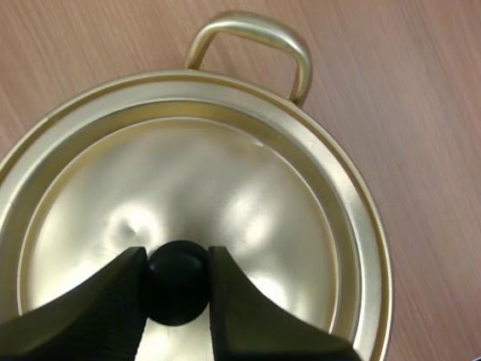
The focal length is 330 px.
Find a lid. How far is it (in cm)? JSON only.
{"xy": [158, 158], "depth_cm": 15.1}
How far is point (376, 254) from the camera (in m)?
0.14
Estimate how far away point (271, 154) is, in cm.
15.2
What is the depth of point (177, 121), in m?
0.15
